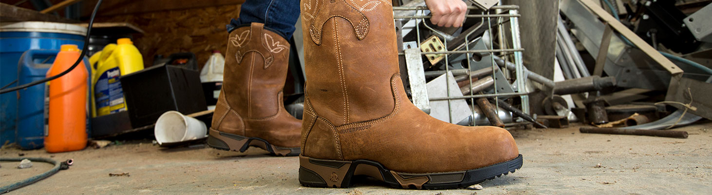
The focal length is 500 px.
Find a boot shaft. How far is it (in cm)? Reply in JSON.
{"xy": [255, 70], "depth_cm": 105.5}
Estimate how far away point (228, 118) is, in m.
1.08
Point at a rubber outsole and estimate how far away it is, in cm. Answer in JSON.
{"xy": [393, 178], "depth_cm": 69.5}
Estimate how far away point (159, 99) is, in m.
1.56
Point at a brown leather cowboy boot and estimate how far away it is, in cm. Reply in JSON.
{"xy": [255, 95], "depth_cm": 106.1}
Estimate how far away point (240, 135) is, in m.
1.07
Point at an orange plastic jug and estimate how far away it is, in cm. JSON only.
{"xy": [67, 103], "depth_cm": 149.8}
